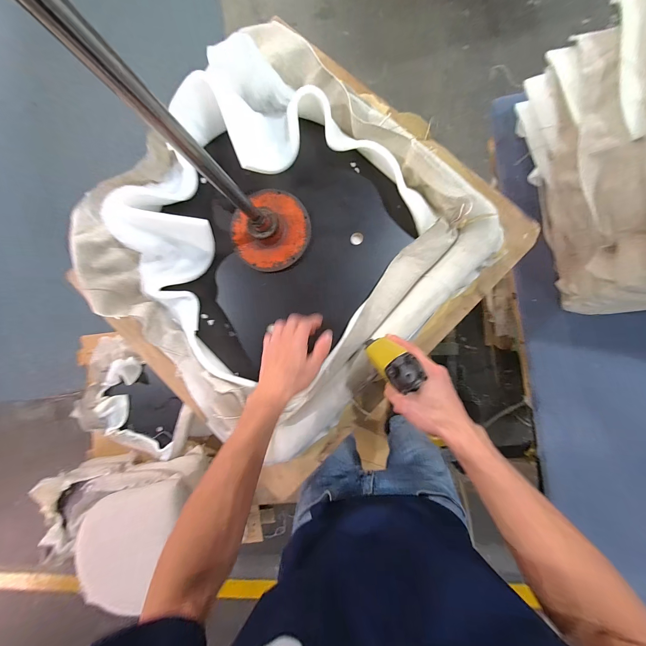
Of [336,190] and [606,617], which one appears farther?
[336,190]

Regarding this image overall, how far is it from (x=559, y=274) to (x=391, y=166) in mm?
600

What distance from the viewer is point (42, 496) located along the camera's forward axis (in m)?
1.447

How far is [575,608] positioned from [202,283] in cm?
62.4

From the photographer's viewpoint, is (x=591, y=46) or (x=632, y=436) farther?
(x=632, y=436)

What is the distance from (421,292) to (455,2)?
7.013ft

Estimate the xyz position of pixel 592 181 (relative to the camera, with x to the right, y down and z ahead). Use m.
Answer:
(0.497, -0.260, 0.516)

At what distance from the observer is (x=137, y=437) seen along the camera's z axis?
1.245 metres

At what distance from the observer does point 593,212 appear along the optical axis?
526mm

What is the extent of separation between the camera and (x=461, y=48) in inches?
60.34

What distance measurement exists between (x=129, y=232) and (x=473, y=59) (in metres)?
2.006

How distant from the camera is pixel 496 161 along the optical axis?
807 mm

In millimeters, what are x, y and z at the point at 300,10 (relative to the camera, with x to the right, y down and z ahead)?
(-133, -1828, 1641)

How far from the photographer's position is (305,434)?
47.5cm

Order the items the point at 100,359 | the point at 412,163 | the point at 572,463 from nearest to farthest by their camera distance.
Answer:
1. the point at 412,163
2. the point at 572,463
3. the point at 100,359

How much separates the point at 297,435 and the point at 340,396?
98 millimetres

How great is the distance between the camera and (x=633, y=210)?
0.473 m

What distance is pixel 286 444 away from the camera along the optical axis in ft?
1.547

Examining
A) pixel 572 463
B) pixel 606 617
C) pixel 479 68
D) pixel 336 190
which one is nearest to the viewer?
pixel 606 617

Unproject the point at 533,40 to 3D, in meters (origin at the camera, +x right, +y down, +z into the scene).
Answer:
(1.049, -1.408, 1.397)

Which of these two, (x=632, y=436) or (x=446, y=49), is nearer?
(x=632, y=436)

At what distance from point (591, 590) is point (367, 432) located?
1.022m

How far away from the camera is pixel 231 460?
344 mm
